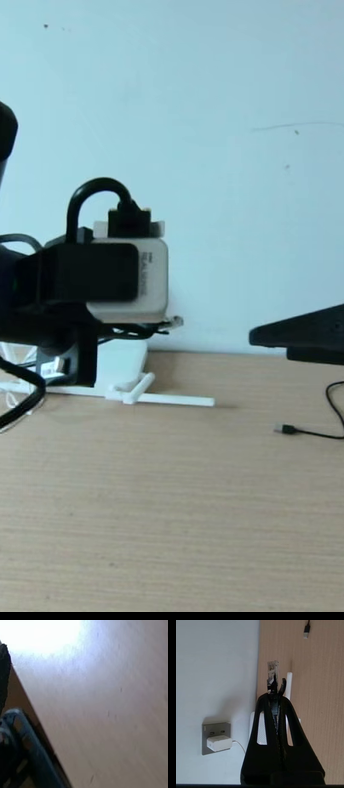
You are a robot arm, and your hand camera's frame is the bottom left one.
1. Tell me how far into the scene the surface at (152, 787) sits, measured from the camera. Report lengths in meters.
0.382
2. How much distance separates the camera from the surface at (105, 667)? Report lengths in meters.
0.477
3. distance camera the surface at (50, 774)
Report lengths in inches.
22.4
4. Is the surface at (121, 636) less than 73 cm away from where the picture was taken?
Yes.
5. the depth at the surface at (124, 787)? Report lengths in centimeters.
40.6
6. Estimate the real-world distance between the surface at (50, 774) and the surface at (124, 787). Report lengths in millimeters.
190
